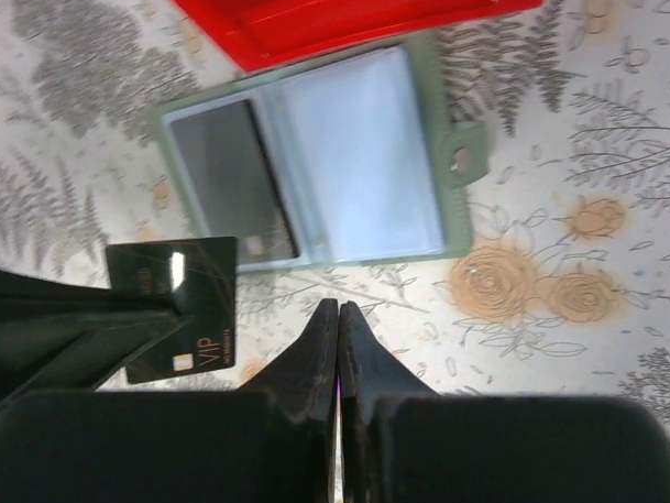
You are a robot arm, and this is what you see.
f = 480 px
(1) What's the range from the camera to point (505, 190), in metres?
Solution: 0.212 metres
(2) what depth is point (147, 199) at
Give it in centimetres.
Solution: 29.4 centimetres
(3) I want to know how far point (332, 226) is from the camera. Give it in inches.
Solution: 9.7 inches
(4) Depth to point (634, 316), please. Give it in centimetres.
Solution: 21.4 centimetres
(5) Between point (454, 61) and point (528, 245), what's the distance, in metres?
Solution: 0.089 metres
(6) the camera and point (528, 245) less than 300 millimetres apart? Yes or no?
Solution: yes
